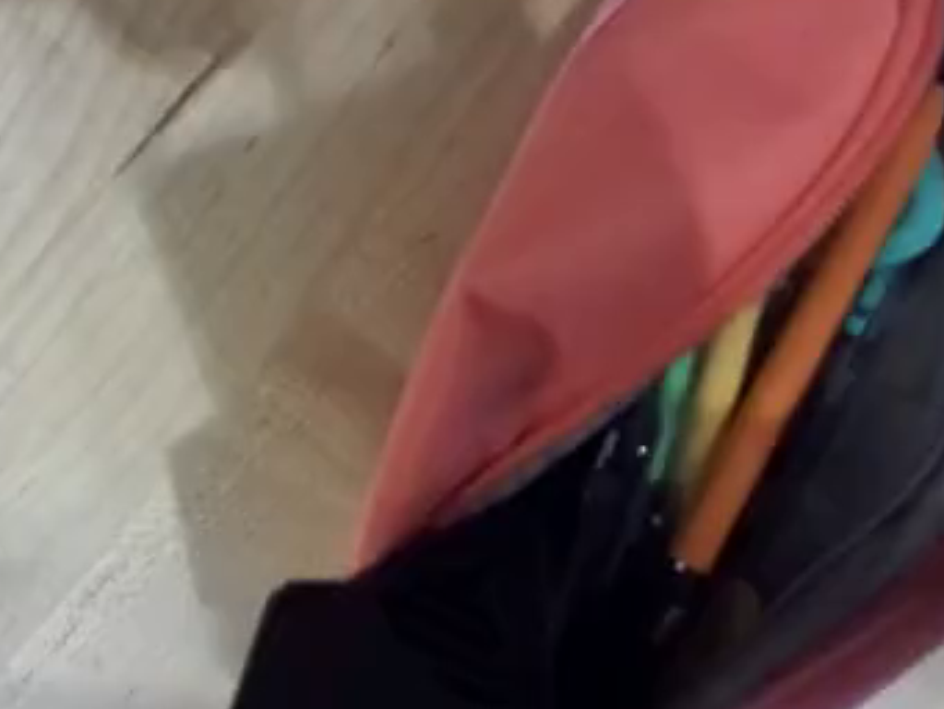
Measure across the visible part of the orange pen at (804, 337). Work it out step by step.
Physical size ≈ 11.3 cm
Edge pixels: (682, 566), (938, 87)
Size in the image = √((938 − 682)² + (566 − 87)²) = 543 px
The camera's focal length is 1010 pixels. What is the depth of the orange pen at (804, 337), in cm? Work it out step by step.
Depth = focal length × physical size ÷ size in the image = 1010 × 11.3 ÷ 543 = 21.0 cm
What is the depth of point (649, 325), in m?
0.197
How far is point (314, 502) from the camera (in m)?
0.232
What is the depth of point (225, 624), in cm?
23.3
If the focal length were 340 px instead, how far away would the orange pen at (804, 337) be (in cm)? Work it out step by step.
Depth = focal length × physical size ÷ size in the image = 340 × 11.3 ÷ 543 = 7.1 cm
